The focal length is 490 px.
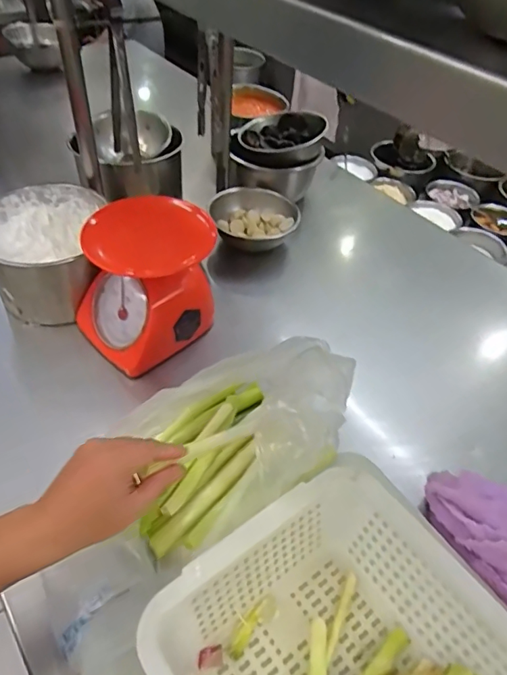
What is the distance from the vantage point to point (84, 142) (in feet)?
2.45

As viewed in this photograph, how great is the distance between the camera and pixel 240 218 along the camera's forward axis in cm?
91.0

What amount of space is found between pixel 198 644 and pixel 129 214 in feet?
1.61

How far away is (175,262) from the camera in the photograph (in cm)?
58.8

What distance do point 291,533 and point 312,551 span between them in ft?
0.19

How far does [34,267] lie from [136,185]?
0.962 feet

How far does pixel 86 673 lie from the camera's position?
0.37 meters

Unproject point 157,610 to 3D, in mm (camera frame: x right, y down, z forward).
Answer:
(-70, 200, 360)

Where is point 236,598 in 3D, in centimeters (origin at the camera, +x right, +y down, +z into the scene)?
(-1.5, 22.7, 42.7)

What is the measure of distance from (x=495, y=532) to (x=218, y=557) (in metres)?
0.29

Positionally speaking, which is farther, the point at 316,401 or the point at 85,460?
the point at 316,401

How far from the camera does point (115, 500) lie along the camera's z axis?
0.38m

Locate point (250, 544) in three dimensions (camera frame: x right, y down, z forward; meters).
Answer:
(-0.002, 0.168, 0.398)

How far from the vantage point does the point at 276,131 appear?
1029 mm

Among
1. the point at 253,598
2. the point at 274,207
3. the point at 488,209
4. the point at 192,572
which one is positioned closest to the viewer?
the point at 192,572

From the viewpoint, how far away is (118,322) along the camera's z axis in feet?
2.21

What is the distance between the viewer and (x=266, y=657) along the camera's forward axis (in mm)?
423

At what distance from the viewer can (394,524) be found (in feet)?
1.40

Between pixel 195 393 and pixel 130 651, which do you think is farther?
pixel 195 393

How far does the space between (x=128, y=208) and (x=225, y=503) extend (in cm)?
39.8

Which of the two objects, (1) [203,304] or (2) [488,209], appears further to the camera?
(2) [488,209]

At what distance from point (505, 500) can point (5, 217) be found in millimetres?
769

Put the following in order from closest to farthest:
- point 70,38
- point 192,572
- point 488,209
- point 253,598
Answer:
point 192,572, point 253,598, point 70,38, point 488,209
